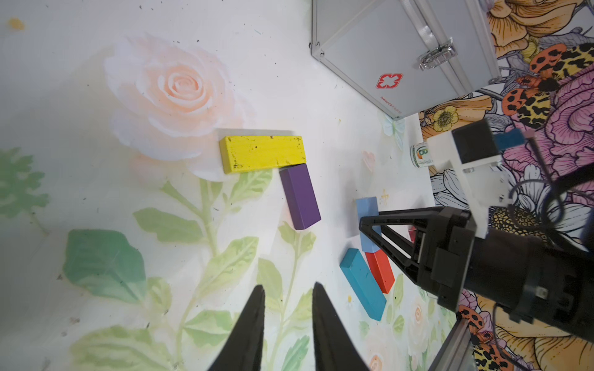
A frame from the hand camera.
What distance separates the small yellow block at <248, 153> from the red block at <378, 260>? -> My estimate is 9.0 inches.
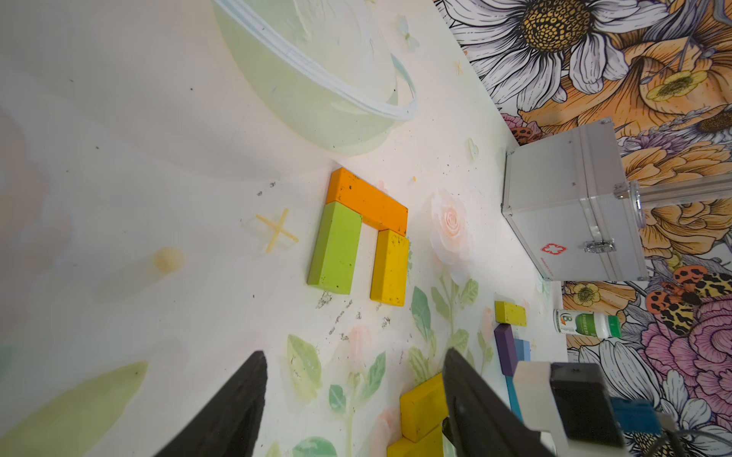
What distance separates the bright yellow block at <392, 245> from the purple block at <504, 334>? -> My estimate is 10.2 inches.
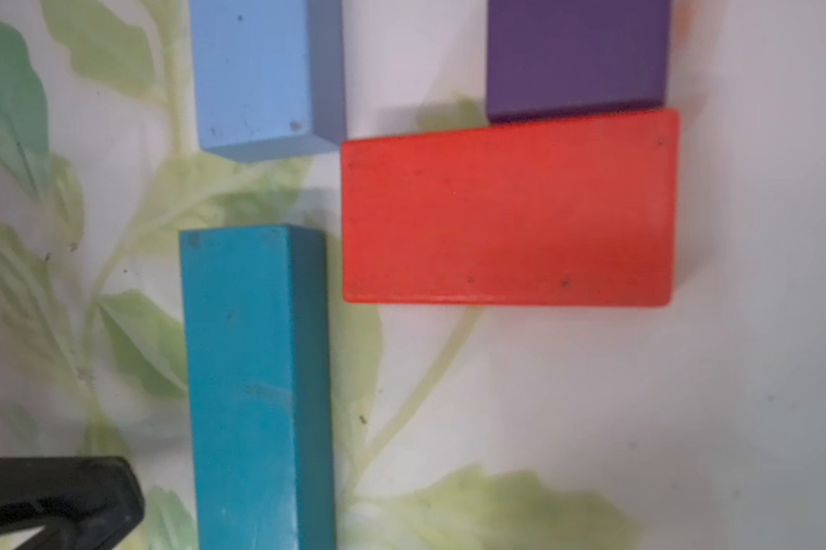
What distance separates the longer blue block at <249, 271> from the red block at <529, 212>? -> My estimate is 2.4 inches.
